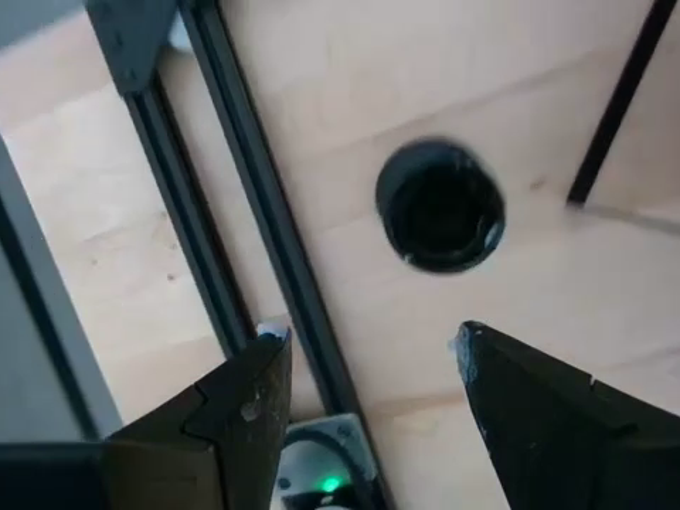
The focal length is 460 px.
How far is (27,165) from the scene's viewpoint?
1.084 feet

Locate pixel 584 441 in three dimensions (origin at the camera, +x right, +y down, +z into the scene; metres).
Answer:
(0.033, 0.025, 0.062)

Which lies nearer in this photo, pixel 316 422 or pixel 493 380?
pixel 493 380

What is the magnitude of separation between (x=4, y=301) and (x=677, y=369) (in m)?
1.59

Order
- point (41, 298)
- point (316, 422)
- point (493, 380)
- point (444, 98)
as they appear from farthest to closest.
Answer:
point (41, 298) → point (316, 422) → point (444, 98) → point (493, 380)

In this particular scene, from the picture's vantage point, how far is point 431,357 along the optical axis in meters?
0.31

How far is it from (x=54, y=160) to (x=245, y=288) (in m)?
0.17

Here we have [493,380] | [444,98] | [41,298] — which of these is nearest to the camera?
[493,380]

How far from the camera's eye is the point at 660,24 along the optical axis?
0.833 ft

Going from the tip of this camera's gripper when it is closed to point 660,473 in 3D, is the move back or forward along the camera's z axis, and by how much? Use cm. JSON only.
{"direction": "back", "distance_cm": 6.0}

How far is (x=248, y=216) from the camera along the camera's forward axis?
1.025 feet

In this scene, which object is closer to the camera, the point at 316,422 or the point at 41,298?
the point at 316,422

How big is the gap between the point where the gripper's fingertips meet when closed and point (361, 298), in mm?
202

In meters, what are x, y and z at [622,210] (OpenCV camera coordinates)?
(0.168, -0.026, 0.274)

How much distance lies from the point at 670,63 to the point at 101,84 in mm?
348

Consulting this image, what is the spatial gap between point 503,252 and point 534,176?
0.05 meters

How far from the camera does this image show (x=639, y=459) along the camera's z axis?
5.3cm

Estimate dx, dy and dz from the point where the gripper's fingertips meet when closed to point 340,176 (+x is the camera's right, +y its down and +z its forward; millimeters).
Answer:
(-7, -71, 188)

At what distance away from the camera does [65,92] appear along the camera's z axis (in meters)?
0.31

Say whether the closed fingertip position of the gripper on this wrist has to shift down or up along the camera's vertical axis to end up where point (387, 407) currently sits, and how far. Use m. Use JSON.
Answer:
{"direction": "down", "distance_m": 0.088}

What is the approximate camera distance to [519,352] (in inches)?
3.42

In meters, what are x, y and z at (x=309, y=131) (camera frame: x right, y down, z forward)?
(-0.020, -0.080, 0.295)

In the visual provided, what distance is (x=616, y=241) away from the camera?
0.913 ft

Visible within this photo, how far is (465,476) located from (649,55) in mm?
289

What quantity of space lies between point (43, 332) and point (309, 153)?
1.37 meters

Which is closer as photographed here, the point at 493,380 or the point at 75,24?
the point at 493,380

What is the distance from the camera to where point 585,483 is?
0.06 meters
